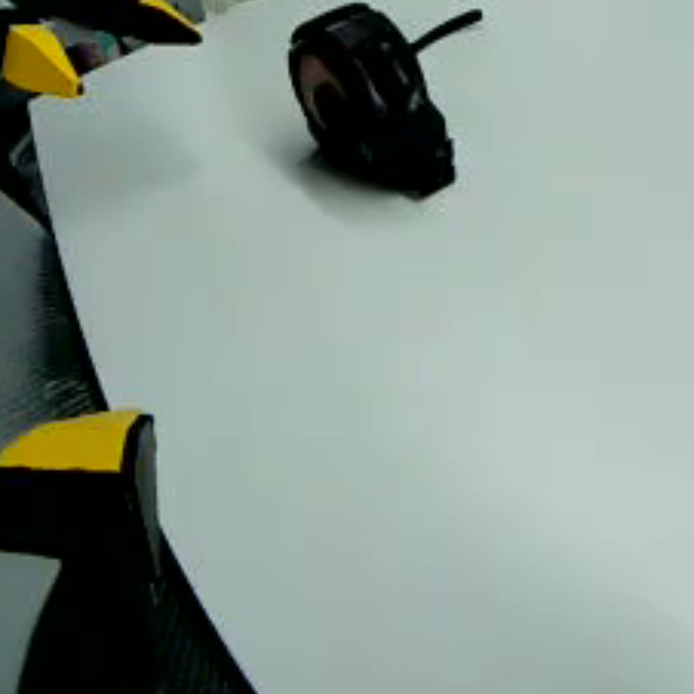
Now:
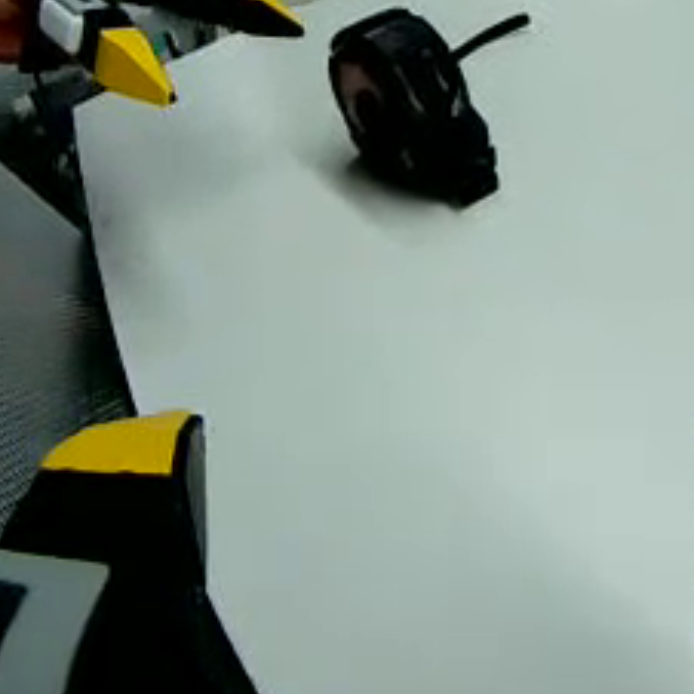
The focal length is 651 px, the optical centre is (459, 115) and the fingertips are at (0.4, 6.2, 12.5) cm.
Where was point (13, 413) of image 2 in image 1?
out of view
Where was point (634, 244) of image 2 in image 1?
[592, 234]
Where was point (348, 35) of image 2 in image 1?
[309, 28]
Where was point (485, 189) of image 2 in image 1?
[442, 181]
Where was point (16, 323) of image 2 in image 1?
out of view
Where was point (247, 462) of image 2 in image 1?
[216, 453]
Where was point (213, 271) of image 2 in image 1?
[175, 264]
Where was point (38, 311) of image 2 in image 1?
[3, 307]
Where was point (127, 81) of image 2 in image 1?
[46, 81]
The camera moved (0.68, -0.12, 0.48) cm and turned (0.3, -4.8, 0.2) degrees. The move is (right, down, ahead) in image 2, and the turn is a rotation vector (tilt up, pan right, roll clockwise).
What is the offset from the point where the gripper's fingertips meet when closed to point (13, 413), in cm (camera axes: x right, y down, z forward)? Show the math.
Match in image 1: out of view, so can't triangulate
Estimated depth ~ 19.7 cm
Right of the camera ~ -18.0 cm
Down from the camera ~ 12.0 cm
Offset = (right, down, depth) - fingertips = (-18.0, 12.0, 19.7) - (0.4, 6.2, 12.5) = (-18.4, 5.8, 7.2) cm
Would the fingertips close on that exact spot? no
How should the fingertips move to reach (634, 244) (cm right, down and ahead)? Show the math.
Match in image 1: (592, 234)
Lens distortion: too large to triangulate
Estimated depth ~ 27.1 cm
Right of the camera ~ 7.6 cm
Down from the camera ~ 5.6 cm
Offset = (right, down, depth) - fingertips = (7.6, 5.6, 27.1) - (0.4, 6.2, 12.5) = (7.2, -0.6, 14.6) cm
Would the fingertips close on that exact spot? no
